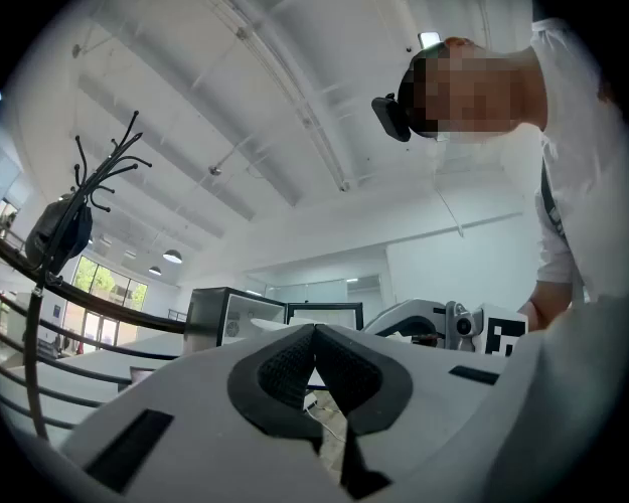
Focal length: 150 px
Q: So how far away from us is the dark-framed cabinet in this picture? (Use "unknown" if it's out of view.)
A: around 1.9 ft
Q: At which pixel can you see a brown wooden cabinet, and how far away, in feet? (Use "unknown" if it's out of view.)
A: unknown
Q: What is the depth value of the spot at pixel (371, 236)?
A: around 8.2 ft
